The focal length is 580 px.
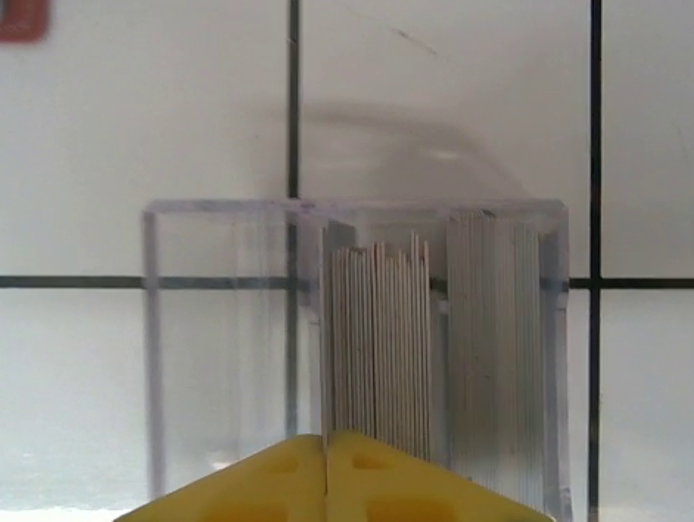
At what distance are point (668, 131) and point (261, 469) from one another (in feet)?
0.600

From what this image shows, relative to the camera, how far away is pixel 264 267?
0.184 m

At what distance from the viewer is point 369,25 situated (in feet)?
0.610

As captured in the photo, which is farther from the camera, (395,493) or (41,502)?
(41,502)

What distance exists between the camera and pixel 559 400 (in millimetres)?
193

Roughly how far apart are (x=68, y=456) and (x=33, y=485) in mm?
14

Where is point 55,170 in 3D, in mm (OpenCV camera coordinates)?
(-91, -28, 176)

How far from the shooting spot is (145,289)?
0.180 m

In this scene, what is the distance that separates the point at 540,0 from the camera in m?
0.192

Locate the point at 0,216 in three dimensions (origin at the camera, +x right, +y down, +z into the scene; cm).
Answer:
(-10.8, -1.4, 17.4)

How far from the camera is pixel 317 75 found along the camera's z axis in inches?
7.27

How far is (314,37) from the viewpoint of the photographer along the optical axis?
184 millimetres

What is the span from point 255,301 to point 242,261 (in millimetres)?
13

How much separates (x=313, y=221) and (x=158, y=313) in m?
0.057

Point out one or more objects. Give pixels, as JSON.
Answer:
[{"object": "credit cards", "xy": [380, 335]}, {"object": "clear tray", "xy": [212, 335]}]

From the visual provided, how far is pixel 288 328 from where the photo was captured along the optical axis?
184mm

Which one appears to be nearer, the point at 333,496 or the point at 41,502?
the point at 333,496

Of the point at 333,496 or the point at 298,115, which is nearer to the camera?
the point at 333,496
